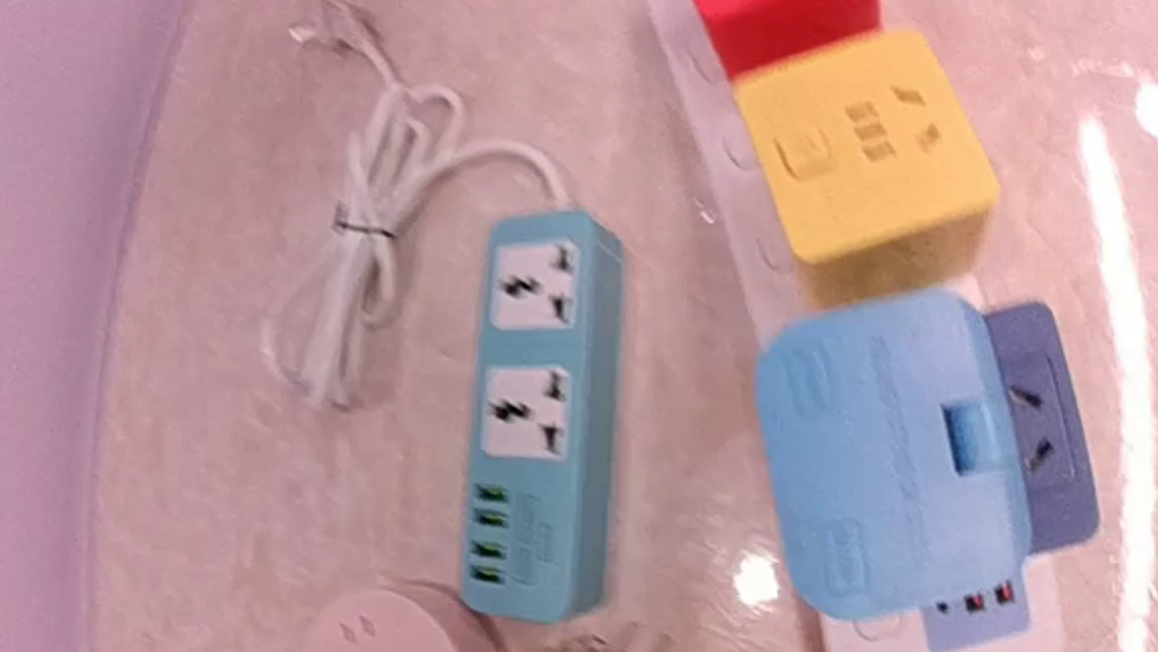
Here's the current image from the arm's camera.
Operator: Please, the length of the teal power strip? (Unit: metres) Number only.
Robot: 0.161
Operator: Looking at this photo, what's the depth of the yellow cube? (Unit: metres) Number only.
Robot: 0.169
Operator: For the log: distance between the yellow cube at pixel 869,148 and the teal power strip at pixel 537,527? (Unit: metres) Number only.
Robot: 0.176
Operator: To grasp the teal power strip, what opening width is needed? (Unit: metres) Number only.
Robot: 0.056
